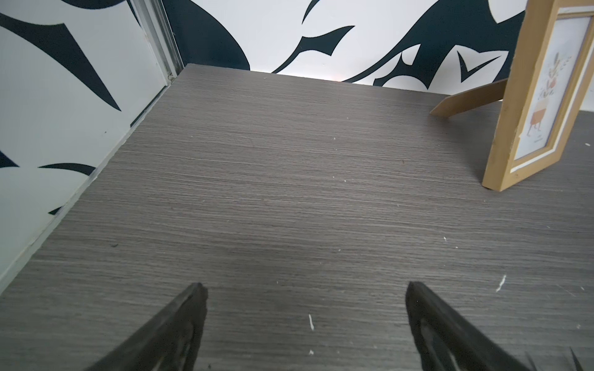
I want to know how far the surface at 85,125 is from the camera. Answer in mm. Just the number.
270
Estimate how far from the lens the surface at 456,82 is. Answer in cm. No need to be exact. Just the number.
43
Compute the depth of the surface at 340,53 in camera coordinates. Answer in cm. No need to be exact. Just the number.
41
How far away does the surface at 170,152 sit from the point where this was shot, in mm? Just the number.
251
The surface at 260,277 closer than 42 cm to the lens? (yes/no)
yes
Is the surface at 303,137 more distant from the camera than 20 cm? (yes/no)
yes
